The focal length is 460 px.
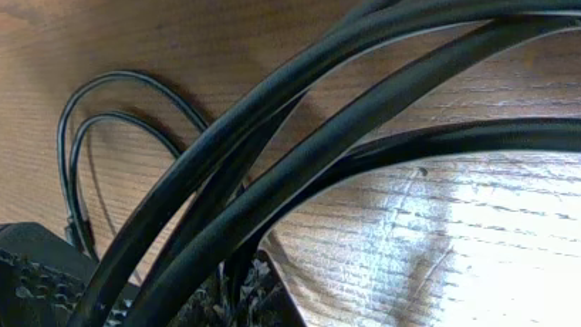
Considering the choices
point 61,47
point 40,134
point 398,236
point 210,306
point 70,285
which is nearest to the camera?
point 210,306

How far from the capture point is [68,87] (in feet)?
0.821

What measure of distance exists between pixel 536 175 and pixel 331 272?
75 mm

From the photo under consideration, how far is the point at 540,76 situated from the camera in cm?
12.0

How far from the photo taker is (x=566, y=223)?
0.127 m

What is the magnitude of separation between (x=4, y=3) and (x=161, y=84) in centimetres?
16.6

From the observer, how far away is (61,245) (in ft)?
0.447

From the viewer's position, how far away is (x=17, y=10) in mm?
266

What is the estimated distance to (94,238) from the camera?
0.898 feet

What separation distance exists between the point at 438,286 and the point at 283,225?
58 millimetres

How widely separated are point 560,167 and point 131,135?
0.585 feet

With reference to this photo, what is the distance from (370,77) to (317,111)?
2.2cm

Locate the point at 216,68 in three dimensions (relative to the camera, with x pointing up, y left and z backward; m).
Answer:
(0.038, 0.030, -0.181)

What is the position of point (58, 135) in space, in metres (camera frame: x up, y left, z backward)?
(0.017, 0.142, -0.265)

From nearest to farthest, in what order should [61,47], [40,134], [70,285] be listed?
[70,285] < [61,47] < [40,134]

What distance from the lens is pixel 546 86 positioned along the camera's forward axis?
120 mm

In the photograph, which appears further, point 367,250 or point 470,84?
point 367,250

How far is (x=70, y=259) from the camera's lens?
0.131 metres

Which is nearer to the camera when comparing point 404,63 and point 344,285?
point 404,63

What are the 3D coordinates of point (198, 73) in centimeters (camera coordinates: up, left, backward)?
(3.8, 3.9, -18.7)

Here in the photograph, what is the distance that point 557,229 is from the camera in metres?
0.128

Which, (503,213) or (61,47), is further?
(61,47)
